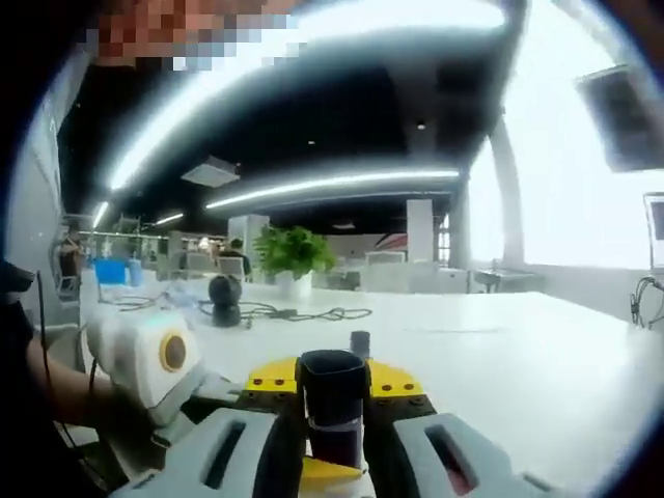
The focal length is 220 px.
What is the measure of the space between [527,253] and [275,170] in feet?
13.647

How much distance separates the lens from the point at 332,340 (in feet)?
1.543

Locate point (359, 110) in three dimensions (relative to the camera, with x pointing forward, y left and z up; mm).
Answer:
(2344, -218, 1847)

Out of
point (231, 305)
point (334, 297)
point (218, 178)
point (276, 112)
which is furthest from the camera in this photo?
point (218, 178)

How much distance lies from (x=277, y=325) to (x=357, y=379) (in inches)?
21.02

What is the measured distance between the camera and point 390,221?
17.927 feet

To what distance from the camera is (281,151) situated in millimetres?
3265

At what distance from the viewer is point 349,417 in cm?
9.1

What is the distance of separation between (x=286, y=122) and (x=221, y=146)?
1239 mm

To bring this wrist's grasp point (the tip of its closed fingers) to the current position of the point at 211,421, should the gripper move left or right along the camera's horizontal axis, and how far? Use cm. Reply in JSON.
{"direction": "left", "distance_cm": 5.4}

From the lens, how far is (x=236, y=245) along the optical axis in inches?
140.81

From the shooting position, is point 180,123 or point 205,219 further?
point 205,219

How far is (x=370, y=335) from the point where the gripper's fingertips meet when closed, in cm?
40.7

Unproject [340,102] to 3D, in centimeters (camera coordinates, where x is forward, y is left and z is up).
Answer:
(219.8, 1.8, 187.0)

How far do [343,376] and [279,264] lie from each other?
83.3cm

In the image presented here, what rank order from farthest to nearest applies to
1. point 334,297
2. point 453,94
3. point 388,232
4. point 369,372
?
1. point 388,232
2. point 453,94
3. point 334,297
4. point 369,372

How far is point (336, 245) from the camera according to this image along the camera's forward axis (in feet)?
18.119

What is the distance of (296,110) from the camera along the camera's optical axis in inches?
90.99

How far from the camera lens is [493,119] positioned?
202.2cm

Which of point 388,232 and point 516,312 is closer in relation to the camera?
point 516,312

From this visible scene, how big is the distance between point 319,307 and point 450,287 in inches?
89.24

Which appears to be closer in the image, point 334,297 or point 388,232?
point 334,297

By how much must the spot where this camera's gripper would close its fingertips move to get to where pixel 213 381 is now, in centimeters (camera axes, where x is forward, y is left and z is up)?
(1.7, 12.4, -5.4)

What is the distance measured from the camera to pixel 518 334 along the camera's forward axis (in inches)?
15.16

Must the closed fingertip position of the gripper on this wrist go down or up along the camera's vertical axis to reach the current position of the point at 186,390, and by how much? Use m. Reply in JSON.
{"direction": "down", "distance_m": 0.046}

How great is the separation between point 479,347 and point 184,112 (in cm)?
345.7

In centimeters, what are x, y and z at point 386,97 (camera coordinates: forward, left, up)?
(206.8, -52.2, 188.3)
